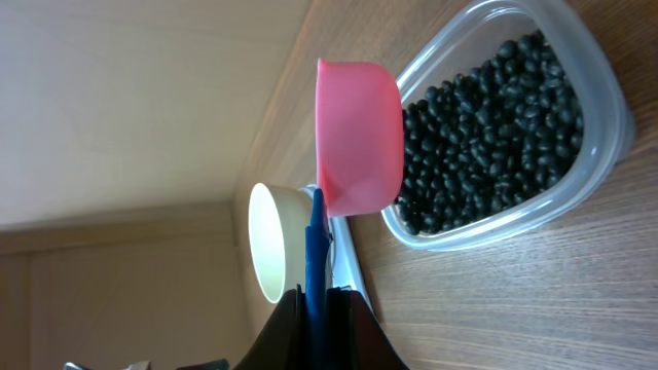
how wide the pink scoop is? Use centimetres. 3.5 centimetres
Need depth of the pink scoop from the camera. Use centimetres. 12.7 centimetres
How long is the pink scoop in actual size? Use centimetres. 6.1 centimetres
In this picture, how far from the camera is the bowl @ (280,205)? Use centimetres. 41.2 centimetres
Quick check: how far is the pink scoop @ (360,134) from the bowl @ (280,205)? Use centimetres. 29.7 centimetres
